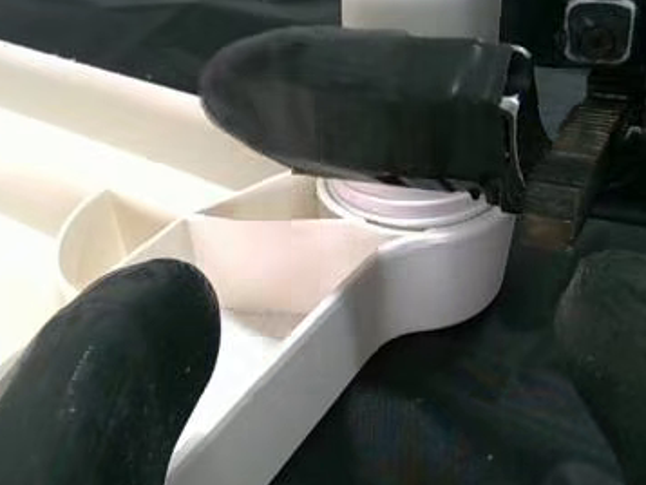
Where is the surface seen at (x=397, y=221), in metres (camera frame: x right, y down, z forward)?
(0.018, -0.005, 0.180)

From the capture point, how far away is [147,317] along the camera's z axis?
3.16 inches

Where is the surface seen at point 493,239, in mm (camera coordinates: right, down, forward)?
(43, -1, 186)

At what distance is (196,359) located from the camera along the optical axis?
92 mm

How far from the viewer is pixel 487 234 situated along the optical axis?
7.25 inches

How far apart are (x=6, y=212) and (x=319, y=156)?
15.8 cm

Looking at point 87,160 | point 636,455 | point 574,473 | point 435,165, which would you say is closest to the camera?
point 636,455

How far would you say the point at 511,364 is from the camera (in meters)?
0.196

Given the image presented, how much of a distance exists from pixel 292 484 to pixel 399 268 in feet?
0.189

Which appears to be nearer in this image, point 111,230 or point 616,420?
point 616,420

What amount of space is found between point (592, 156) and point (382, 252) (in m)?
0.068

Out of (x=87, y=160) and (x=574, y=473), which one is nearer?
(x=574, y=473)

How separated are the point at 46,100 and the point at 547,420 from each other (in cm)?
19.7

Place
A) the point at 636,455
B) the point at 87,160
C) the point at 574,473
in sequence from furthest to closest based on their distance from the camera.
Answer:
1. the point at 87,160
2. the point at 574,473
3. the point at 636,455

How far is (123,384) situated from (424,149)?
6.8 cm

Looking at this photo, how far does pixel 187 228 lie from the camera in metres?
0.192

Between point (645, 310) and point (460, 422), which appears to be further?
point (460, 422)

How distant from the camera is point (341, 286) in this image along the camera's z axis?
0.562 feet

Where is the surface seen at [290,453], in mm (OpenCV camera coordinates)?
(-8, 49, 173)

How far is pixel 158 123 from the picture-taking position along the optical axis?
0.233m

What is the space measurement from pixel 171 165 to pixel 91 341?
172 mm

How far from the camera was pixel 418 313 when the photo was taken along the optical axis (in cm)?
19.6

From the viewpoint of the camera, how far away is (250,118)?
0.455 feet
